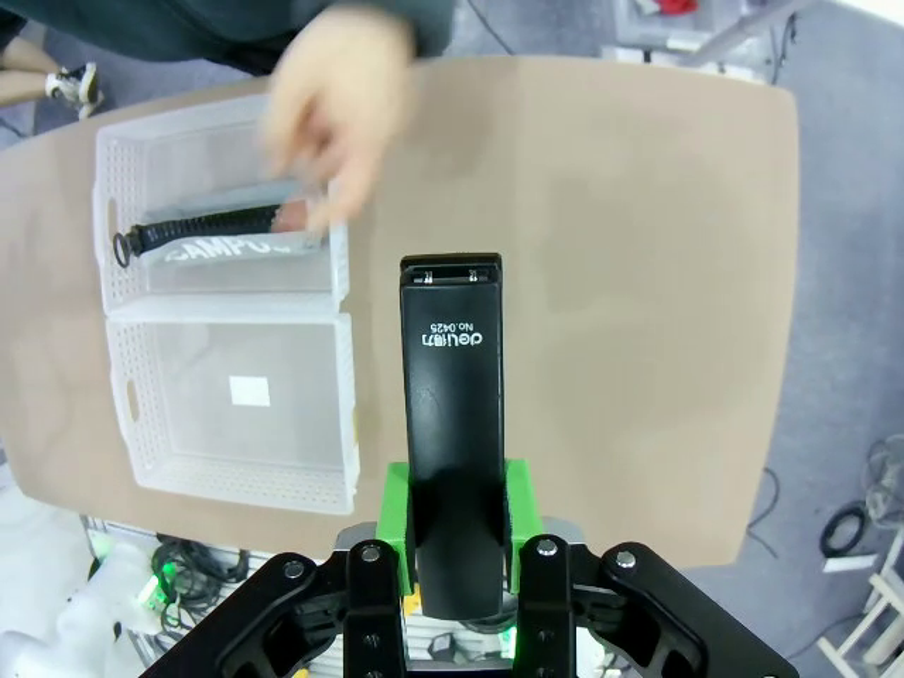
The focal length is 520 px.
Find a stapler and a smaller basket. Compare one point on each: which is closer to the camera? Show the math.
Stapler: at (452, 396), depth ≈ 12.9 cm
Smaller basket: at (108, 184), depth ≈ 46.0 cm
Comparison: 12.9 < 46.0
Closer to the camera: stapler
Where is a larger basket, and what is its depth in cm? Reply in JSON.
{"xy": [133, 411], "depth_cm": 54.5}
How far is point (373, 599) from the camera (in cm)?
9.0
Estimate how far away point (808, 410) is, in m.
1.378
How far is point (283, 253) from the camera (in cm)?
51.2
